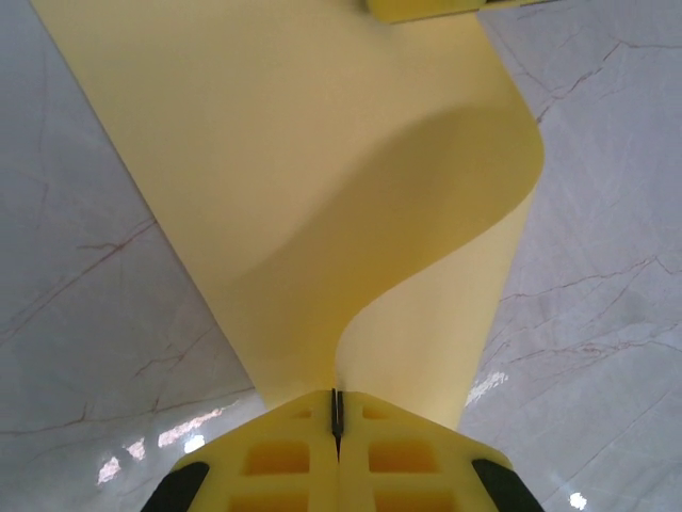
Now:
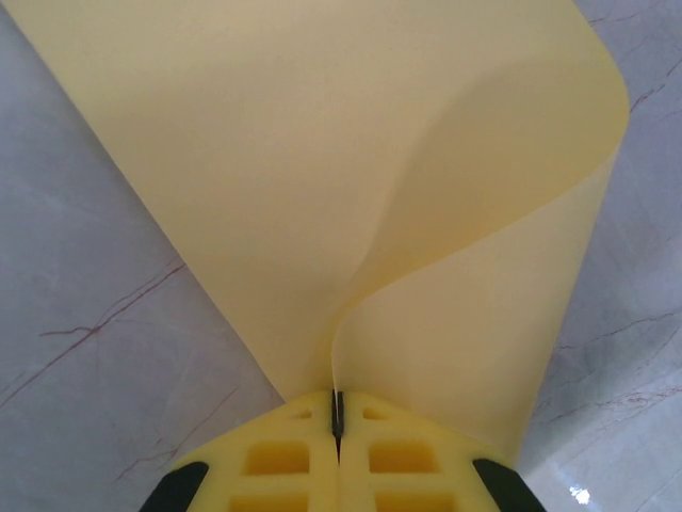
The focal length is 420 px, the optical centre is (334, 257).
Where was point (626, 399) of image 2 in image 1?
[580, 348]
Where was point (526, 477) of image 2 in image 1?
[490, 412]
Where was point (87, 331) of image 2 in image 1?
[114, 247]
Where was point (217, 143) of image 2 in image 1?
[219, 99]
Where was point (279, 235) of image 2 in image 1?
[269, 177]
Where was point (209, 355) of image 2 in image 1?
[211, 275]
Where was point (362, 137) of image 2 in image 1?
[337, 100]
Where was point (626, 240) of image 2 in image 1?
[573, 202]
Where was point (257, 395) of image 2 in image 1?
[250, 313]
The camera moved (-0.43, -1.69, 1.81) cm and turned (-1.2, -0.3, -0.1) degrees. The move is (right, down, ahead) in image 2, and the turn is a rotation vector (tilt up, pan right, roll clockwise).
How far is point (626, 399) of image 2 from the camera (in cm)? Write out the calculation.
In image 1: (580, 348)
Lens distortion: small
With the camera's turn undone = (580, 348) rotated by (1.2, 0.3, 0.1) degrees = (582, 340)
Shift in y = 340 - 399 = -59 px
Pixels from centre = 340 - 257 = 83 px
Depth = (focal length × move down - pixels from centre × move ahead) / shift = (420 × (-1.69) - 83 × 1.81) / (-59) = (-709.8 - 150.23) / (-59) = -860.03 / (-59) = 14.6 cm
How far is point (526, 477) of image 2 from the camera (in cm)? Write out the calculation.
In image 1: (490, 412)
Lens distortion: small
With the camera's turn undone = (490, 412) rotated by (1.2, 0.3, 0.1) degrees = (491, 403)
Shift in y = 403 - 477 = -74 px
Pixels from centre = 403 - 257 = 146 px
Depth = (focal length × move down - pixels from centre × move ahead) / shift = (420 × (-1.69) - 146 × 1.81) / (-74) = (-709.8 - 264.26) / (-74) = -974.06 / (-74) = 13.2 cm
